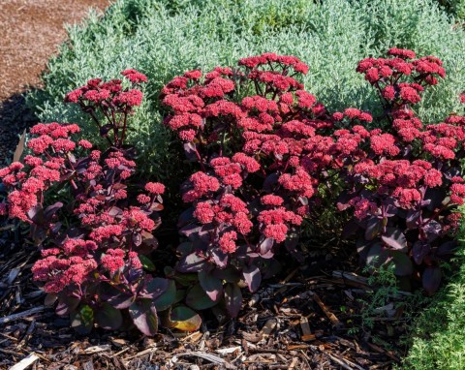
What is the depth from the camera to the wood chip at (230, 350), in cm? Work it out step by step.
Opposite edges: (216, 352), (241, 347)
Physical span parallel to the image plane: about 12.9 cm
Span in pixels = sqrt((241 - 216)^2 + (352 - 347)^2) = 25 px
Focal length: about 620 px
Depth = focal length * physical span / span in pixels = 620 * 12.9 / 25 = 319.9 cm
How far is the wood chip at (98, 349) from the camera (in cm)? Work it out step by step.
Opposite edges: (83, 351), (110, 347)
Physical span parallel to the image plane: about 14.2 cm
Span in pixels = sqrt((110 - 83)^2 + (351 - 347)^2) = 27 px
Depth = focal length * physical span / span in pixels = 620 * 14.2 / 27 = 326.1 cm
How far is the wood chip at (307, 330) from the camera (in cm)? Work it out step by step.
Opposite edges: (302, 316), (309, 341)
Physical span parallel to the image plane: about 13.8 cm
Span in pixels = sqrt((309 - 302)^2 + (341 - 316)^2) = 26 px
Depth = focal length * physical span / span in pixels = 620 * 13.8 / 26 = 329.1 cm
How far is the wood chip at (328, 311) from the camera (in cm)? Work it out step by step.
Opposite edges: (313, 293), (339, 326)
Physical span parallel to the image plane: about 23.0 cm
Span in pixels = sqrt((339 - 313)^2 + (326 - 293)^2) = 42 px
Depth = focal length * physical span / span in pixels = 620 * 23.0 / 42 = 339.5 cm
